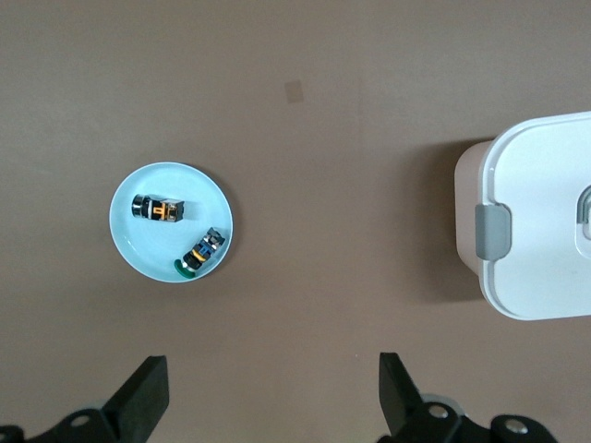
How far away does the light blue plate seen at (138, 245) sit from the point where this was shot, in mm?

Approx. 561 mm.

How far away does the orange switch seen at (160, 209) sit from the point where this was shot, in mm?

Approx. 515 mm.

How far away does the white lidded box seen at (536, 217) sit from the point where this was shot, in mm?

Approx. 400 mm.

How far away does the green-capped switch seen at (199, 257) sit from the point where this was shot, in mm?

Approx. 528 mm.

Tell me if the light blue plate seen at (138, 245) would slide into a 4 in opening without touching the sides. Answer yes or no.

No.

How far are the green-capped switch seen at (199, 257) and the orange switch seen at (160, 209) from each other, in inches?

Approx. 3.5 in.

